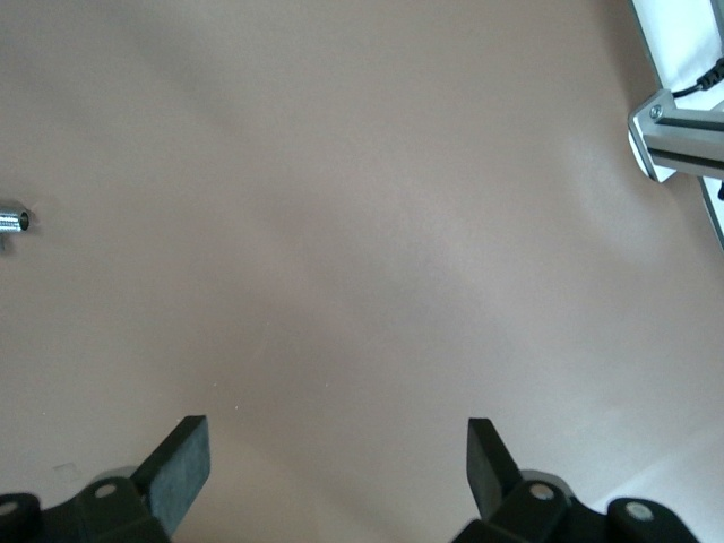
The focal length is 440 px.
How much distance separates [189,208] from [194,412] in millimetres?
215

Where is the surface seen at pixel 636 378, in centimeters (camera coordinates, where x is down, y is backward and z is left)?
(13.0, -55.4, -34.5)

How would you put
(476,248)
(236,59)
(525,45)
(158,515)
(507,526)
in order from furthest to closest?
(476,248) > (525,45) > (236,59) > (158,515) > (507,526)

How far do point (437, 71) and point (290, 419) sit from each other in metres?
0.37

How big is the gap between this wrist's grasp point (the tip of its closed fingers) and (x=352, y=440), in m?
0.36

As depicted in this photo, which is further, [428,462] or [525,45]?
[428,462]

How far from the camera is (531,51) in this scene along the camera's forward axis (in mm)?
366

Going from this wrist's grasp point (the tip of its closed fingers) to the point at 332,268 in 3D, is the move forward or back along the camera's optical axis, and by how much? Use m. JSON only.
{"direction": "forward", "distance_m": 0.248}

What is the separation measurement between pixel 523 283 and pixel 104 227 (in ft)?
1.30

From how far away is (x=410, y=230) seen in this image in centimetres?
41.1

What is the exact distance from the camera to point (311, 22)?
1.074 ft

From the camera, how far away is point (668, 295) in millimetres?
507

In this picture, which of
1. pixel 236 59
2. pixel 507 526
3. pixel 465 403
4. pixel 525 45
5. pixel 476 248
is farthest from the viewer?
pixel 465 403

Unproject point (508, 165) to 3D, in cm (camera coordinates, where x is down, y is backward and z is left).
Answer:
(-10.2, -40.4, -13.2)

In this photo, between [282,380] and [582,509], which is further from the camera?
[282,380]

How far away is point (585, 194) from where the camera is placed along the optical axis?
0.43m

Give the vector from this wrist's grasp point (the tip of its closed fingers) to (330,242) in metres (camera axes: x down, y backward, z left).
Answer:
(-0.093, -0.237, 0.021)

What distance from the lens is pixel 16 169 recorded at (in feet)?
1.08

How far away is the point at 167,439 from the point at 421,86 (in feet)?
1.07

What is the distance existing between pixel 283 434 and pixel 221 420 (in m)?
0.07

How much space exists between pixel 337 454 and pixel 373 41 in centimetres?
42.8

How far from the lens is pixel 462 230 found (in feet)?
1.38

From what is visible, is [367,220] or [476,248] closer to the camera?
[367,220]

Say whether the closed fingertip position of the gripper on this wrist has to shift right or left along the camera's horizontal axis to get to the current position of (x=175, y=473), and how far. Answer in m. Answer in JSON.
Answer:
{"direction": "left", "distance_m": 0.044}

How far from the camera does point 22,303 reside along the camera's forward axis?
0.37 metres

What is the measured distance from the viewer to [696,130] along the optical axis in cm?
36.7

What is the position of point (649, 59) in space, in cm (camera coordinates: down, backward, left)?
(-19.3, -38.7, -25.3)
